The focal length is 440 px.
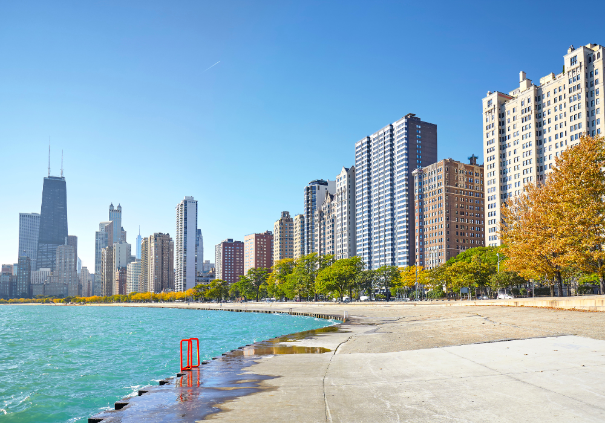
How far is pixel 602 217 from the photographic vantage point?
41031 mm

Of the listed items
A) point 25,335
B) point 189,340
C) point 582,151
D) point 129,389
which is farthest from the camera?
point 25,335

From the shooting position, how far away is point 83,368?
33062mm

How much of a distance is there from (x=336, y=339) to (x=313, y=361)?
10954 millimetres

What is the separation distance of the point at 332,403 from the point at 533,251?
1752 inches

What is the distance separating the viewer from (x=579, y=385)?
11.5 m

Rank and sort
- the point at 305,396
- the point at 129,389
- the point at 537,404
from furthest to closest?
1. the point at 129,389
2. the point at 305,396
3. the point at 537,404

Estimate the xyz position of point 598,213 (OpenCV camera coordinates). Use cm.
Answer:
(2790, 14, 4144)

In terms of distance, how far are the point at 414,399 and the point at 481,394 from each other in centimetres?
175

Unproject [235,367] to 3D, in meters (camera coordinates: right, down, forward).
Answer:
(-2.93, 6.85, 19.27)

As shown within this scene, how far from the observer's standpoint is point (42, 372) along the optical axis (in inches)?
1262

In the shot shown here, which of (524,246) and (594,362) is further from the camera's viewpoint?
(524,246)

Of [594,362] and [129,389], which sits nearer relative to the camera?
[594,362]

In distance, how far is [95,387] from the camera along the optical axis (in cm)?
2600

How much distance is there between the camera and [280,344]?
28.2m

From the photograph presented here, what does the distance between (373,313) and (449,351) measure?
159ft

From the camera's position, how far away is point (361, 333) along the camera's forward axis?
109 feet

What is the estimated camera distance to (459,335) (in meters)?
26.3

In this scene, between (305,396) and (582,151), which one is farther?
(582,151)

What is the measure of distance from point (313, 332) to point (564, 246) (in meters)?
25.5

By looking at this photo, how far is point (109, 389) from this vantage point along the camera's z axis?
25109mm

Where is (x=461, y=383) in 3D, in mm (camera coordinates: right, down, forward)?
(4714, 5109, 13055)

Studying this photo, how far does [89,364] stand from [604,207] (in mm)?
47287
